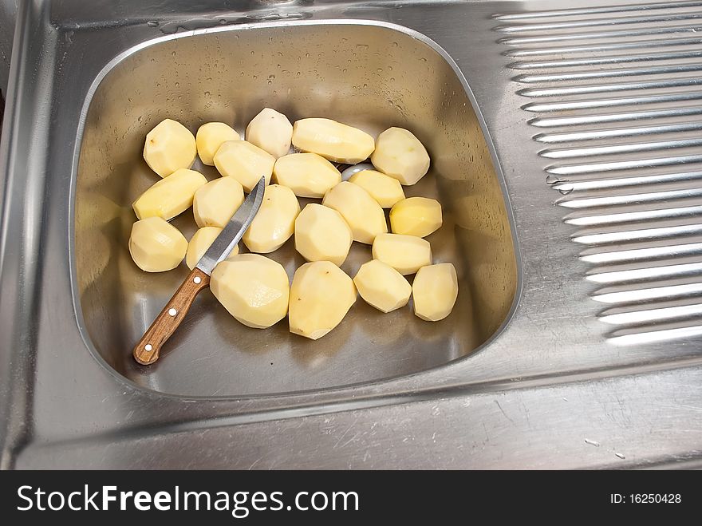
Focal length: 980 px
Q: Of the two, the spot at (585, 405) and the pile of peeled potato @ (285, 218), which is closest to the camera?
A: spot at (585, 405)
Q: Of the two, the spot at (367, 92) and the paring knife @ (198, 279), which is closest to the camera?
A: paring knife @ (198, 279)
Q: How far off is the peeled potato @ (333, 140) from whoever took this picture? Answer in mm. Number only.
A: 926
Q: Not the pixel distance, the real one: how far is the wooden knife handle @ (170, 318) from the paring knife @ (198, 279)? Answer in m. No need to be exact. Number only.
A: 0.04
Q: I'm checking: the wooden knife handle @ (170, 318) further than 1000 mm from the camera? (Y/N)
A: N
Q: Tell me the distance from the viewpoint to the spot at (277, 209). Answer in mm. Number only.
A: 881
